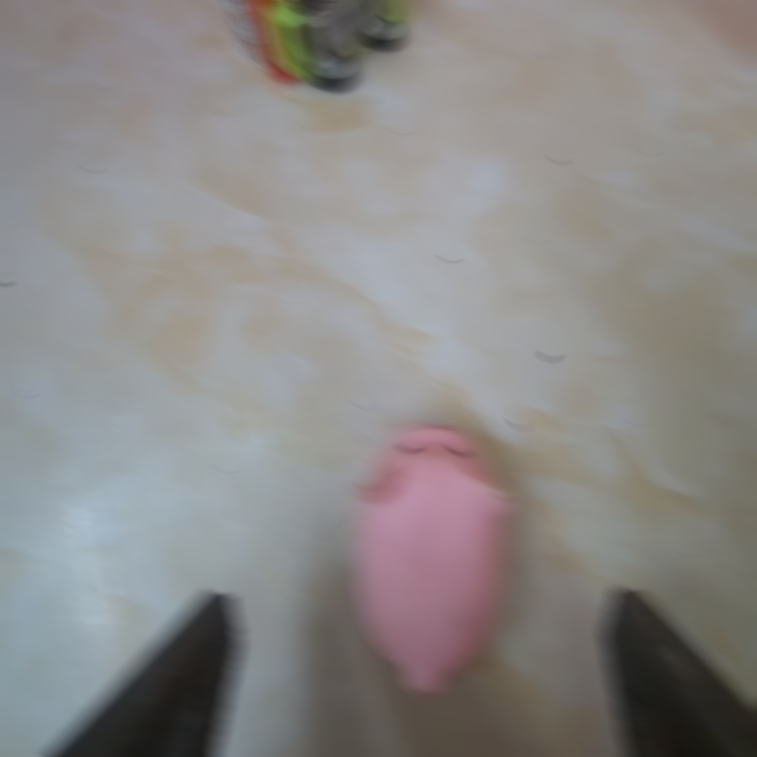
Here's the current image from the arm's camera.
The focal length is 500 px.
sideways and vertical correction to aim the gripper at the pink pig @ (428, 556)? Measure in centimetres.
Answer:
Adjust 0.2 centimetres right and 0.7 centimetres up.
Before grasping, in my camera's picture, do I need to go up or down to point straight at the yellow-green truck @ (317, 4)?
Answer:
Shift up, then it points at the yellow-green truck @ (317, 4).
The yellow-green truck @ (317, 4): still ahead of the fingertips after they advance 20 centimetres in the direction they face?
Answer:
no
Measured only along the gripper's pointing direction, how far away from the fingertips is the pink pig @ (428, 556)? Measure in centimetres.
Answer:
Around 0.9 centimetres to go.
